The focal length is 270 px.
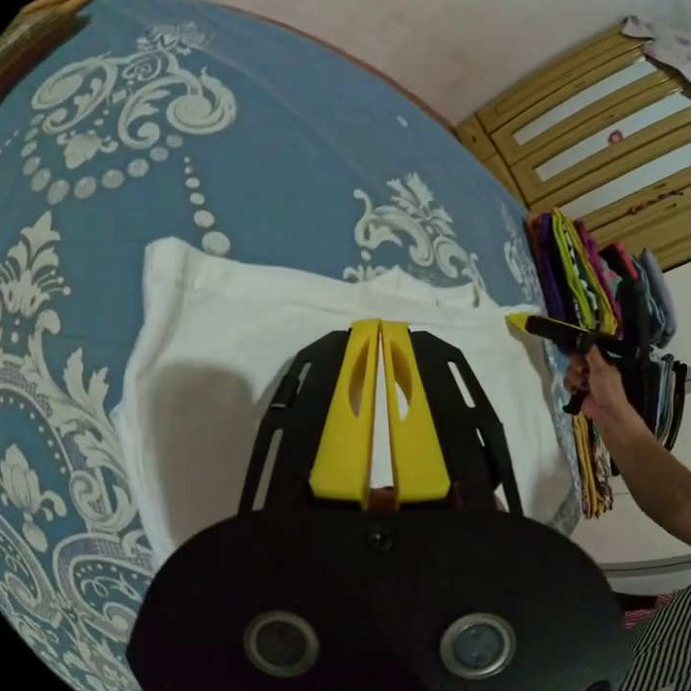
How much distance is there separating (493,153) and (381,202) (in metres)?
3.080

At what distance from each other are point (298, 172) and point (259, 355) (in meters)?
0.276

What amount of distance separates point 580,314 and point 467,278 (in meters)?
0.622

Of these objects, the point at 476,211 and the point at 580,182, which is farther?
the point at 580,182

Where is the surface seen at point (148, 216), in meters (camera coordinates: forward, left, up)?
(0.233, 0.216, 0.133)

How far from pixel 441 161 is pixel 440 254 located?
0.375 m

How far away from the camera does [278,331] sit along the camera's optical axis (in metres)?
0.273

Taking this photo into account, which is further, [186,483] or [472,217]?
[472,217]

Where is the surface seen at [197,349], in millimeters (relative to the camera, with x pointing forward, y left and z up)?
(229, 134, -5)

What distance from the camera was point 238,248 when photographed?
0.281 meters

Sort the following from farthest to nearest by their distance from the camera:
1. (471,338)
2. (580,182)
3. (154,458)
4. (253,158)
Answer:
1. (580,182)
2. (471,338)
3. (253,158)
4. (154,458)

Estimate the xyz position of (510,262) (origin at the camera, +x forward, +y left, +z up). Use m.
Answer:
(0.719, -0.506, 0.258)

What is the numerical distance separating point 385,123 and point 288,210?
0.436m

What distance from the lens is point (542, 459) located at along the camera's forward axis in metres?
0.537

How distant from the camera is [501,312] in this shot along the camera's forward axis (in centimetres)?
57.5

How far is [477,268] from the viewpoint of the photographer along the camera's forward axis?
0.574m

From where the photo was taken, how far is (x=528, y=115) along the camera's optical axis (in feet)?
5.919

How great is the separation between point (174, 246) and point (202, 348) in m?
0.109

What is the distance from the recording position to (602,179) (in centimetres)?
137.6

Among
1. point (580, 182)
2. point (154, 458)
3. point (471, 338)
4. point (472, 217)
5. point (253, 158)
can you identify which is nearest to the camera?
point (154, 458)

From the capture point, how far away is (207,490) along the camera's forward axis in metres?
0.212

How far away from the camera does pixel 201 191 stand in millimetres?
269
